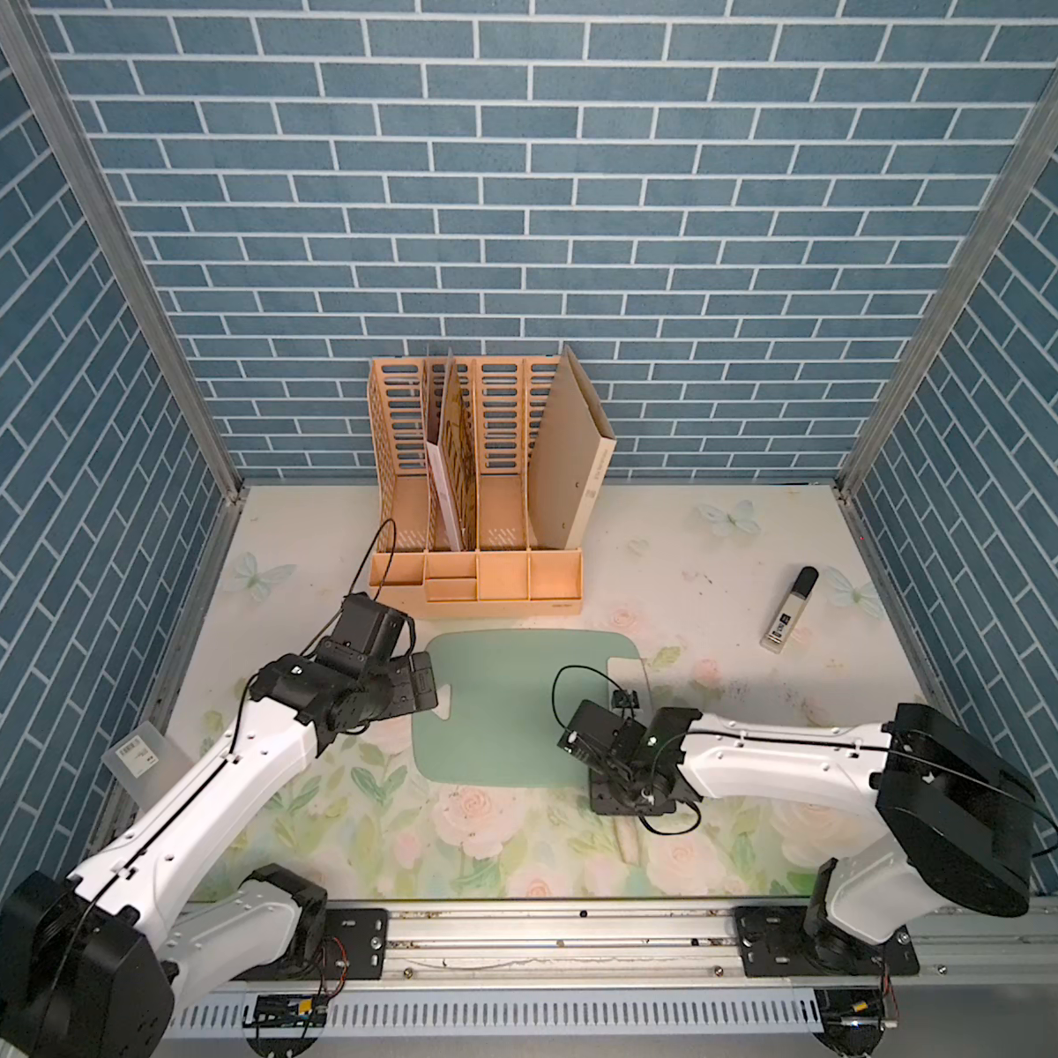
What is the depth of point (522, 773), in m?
0.888
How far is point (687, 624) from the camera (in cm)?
103.9
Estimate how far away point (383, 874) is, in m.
0.804
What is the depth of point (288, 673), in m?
0.569
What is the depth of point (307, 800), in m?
0.860
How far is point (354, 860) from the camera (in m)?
0.814
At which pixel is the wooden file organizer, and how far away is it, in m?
(451, 473), 0.924 m
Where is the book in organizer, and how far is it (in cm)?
(450, 460), 91.1 cm
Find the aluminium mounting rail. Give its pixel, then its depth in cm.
(653, 977), 74.2 cm
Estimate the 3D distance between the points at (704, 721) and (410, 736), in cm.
46.1
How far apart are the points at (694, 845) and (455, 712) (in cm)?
36.4
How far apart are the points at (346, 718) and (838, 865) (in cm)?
52.2
